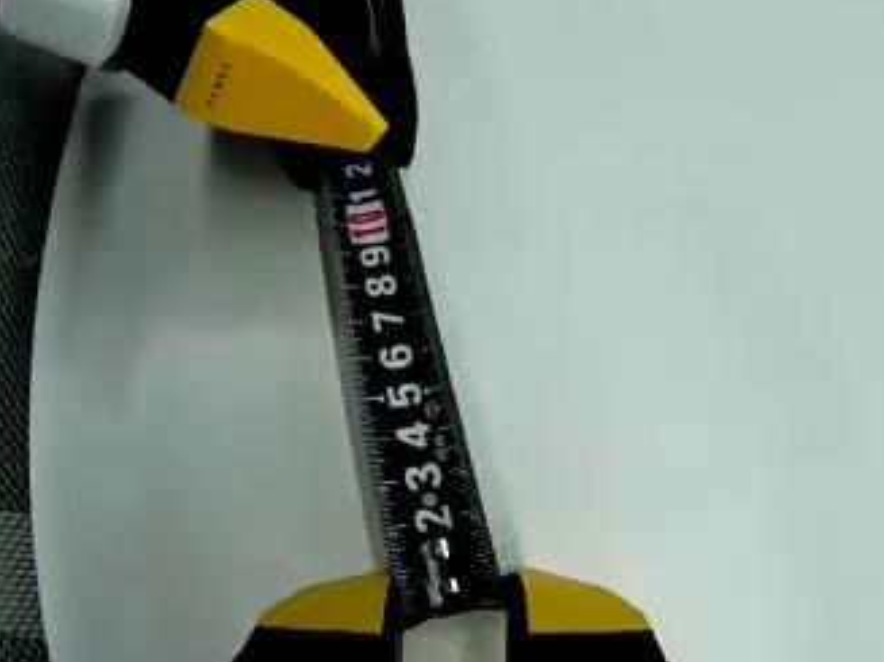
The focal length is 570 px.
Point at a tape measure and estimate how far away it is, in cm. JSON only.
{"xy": [409, 439], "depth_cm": 11.9}
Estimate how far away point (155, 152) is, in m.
0.185
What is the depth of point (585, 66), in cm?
19.3
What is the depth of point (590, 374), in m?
0.146
